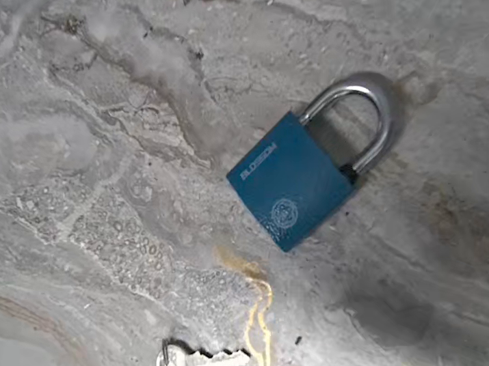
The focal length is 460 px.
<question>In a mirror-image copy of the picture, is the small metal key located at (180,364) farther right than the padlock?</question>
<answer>yes</answer>
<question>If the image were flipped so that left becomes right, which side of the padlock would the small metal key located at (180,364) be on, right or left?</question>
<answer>right</answer>
